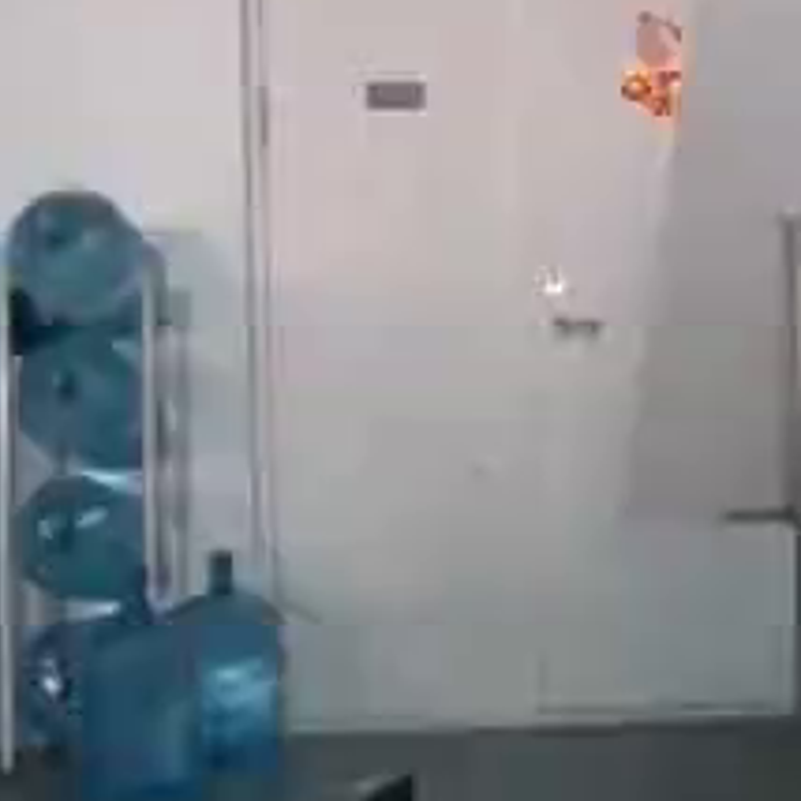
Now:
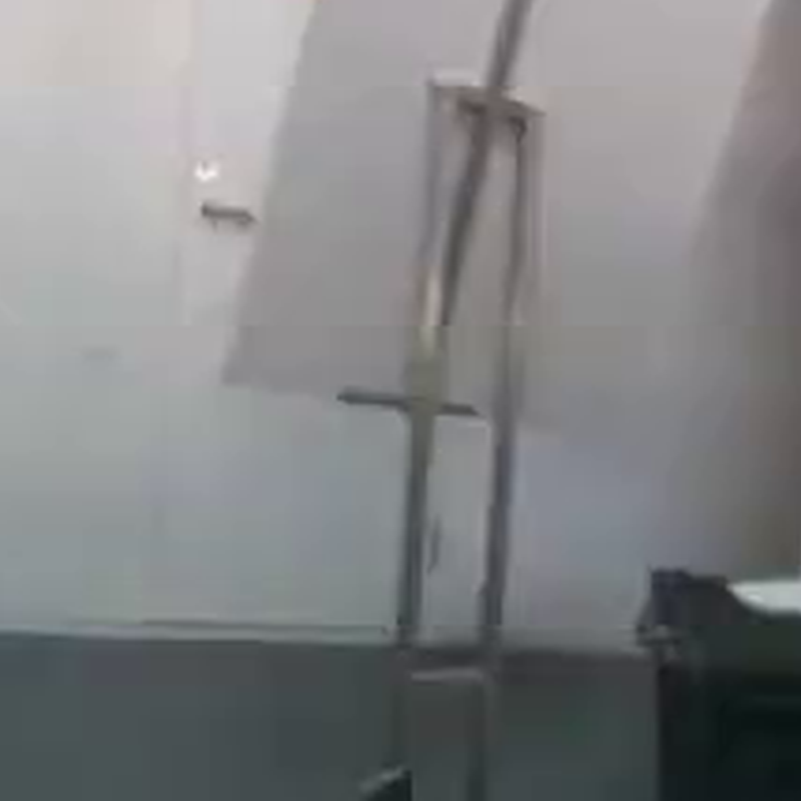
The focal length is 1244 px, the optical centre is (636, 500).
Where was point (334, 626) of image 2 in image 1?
[725, 707]
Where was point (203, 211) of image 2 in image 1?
[555, 323]
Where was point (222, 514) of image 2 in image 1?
[601, 606]
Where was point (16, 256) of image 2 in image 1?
[404, 391]
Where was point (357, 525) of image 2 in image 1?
[726, 605]
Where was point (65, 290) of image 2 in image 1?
[446, 415]
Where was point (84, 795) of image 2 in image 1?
out of view
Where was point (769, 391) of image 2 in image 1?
out of view
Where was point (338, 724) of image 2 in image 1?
out of view
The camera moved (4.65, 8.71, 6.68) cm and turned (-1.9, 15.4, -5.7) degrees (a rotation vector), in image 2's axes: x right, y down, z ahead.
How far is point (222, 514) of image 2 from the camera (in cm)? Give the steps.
In image 1: (601, 606)
Lens distortion: small
Without the rotation = (601, 606) rotated by (1.9, -15.4, 5.7) degrees = (247, 547)
Shift in y = 547 - 514 = 33 px
Pixels from centre = 547 - 500 = 47 px
Depth = (focal length * move down - pixels from centre * move ahead) / shift = (1244 * 8.71 - 47 * 6.68) / 33 = (10835.24 - 313.96) / 33 = 10521.28 / 33 = 318.8 cm
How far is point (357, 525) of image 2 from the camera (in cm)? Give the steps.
In image 1: (726, 605)
Lens distortion: small
Without the rotation = (726, 605) rotated by (1.9, -15.4, 5.7) degrees = (380, 557)
Shift in y = 557 - 525 = 32 px
Pixels from centre = 557 - 500 = 57 px
Depth = (focal length * move down - pixels from centre * move ahead) / shift = (1244 * 8.71 - 57 * 6.68) / 32 = (10835.24 - 380.76) / 32 = 10454.48 / 32 = 326.7 cm
